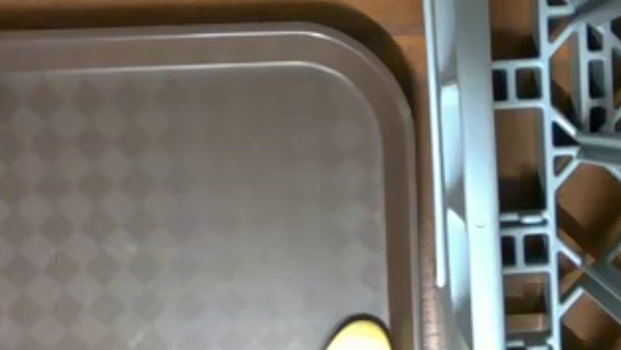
Q: Guess how far point <155, 147> is from the lens.
[A] 16.1 cm
[B] 49.1 cm
[C] 28.1 cm
[D] 85.9 cm
A: C
Q: Which one is more in the foreground, point <99, 6> or point <590, 139>?
[A] point <99, 6>
[B] point <590, 139>
A: B
Q: Please compute the straight-line distance between point <99, 6> and point <285, 89>.
[A] 8.3 cm
[B] 13.3 cm
A: A
Q: Give me the depth of point <562, 250>.
[A] 5.7 cm
[B] 25.2 cm
[C] 15.3 cm
[D] 9.3 cm
A: B
Q: what is distance of point <285, 89> to the camera
[A] 27.2 cm
[B] 120.4 cm
[C] 57.2 cm
[D] 253.5 cm
A: A
Q: Guess how far point <586, 220> is from the lens.
[A] 26.0 cm
[B] 52.7 cm
A: A
Q: How far off is point <301, 262> from whoever took this picture?
[A] 27.7 cm
[B] 14.2 cm
A: A
